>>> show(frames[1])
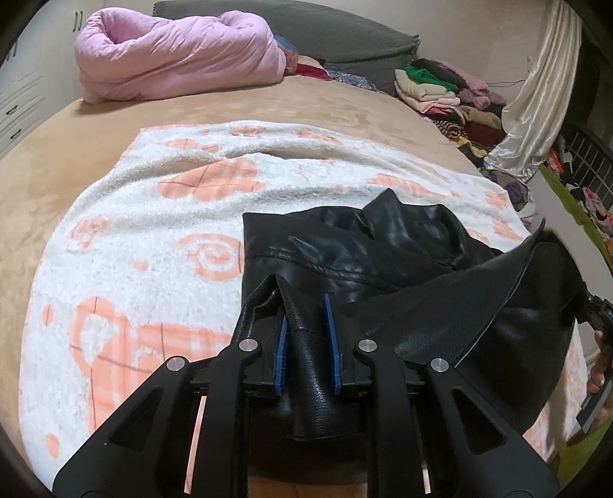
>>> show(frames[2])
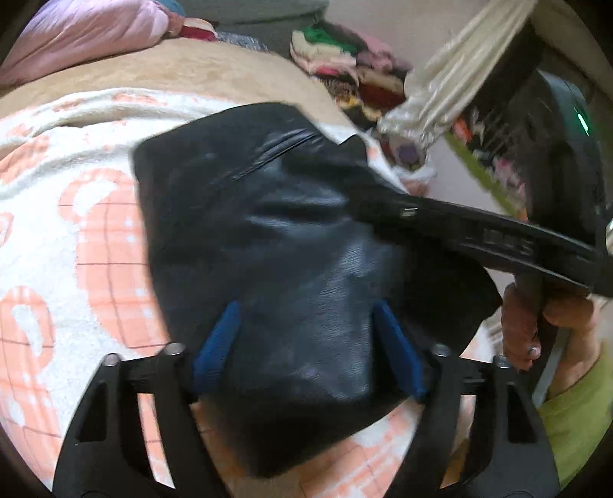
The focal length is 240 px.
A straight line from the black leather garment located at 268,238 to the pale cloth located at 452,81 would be 1957 mm long.
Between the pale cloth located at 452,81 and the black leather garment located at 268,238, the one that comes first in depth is the black leather garment.
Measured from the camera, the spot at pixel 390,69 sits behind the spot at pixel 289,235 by 1157 mm.
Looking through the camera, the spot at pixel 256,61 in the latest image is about 906 mm away.
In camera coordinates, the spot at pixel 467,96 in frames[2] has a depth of 1200 mm.
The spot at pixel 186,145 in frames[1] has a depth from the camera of 337 mm.
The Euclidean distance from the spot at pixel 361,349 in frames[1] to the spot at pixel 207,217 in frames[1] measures 230 mm.
